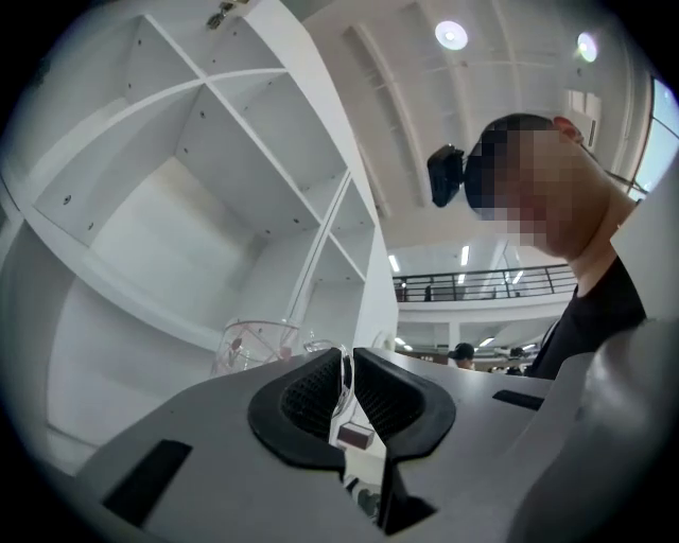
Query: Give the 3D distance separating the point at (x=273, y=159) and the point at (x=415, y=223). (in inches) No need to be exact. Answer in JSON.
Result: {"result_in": 226}
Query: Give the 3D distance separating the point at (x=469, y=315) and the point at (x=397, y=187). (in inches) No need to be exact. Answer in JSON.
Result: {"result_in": 164}
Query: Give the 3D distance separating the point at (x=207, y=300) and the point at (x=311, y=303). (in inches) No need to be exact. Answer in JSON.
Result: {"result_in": 15}
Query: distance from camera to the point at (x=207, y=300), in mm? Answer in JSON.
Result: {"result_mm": 341}
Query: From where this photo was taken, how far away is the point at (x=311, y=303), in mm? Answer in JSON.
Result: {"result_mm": 654}
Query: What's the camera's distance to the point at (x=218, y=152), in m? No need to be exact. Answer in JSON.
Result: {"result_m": 0.24}
